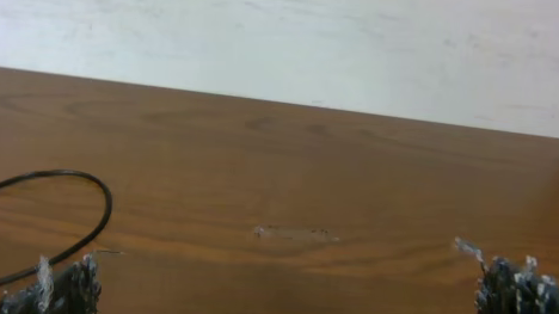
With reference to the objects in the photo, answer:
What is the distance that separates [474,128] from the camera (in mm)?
651

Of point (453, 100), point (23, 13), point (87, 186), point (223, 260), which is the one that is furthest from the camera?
point (453, 100)

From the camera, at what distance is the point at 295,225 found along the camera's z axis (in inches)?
14.77

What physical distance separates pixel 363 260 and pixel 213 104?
338 mm

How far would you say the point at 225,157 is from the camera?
0.46 m

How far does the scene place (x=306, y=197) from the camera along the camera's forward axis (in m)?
0.42

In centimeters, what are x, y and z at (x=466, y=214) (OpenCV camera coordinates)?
(21.0, 6.4, 43.3)

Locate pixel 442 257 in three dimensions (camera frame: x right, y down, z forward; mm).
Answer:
(154, 95, 365)

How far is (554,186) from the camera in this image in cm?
51.6

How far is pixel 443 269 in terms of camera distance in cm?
35.3

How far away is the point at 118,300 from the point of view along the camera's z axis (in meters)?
0.28

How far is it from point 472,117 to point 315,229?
1.366 ft

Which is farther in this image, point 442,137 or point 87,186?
point 442,137

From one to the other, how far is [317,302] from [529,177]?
0.40m

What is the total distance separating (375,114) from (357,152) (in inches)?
5.83

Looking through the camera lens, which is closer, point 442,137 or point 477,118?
point 442,137

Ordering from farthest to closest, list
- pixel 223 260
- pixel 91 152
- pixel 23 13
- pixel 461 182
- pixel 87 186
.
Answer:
pixel 23 13 → pixel 461 182 → pixel 91 152 → pixel 87 186 → pixel 223 260

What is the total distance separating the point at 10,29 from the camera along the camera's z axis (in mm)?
562

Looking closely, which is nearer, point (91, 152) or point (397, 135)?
point (91, 152)

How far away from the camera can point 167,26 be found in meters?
0.56

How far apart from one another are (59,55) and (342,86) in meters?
0.43

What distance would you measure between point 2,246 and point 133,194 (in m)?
0.11

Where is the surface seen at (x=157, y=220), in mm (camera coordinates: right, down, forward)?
(-111, 58, 352)
